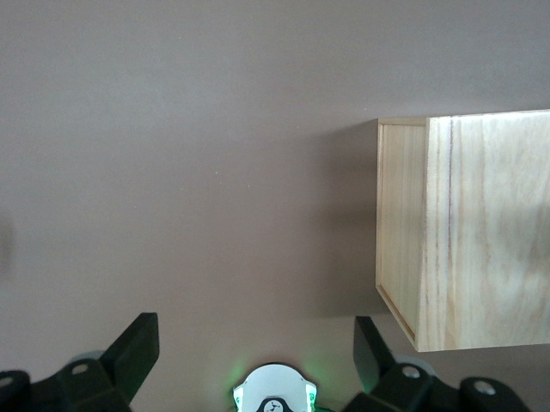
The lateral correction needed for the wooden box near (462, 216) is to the right.
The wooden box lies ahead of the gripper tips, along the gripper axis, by twenty-eight centimetres.
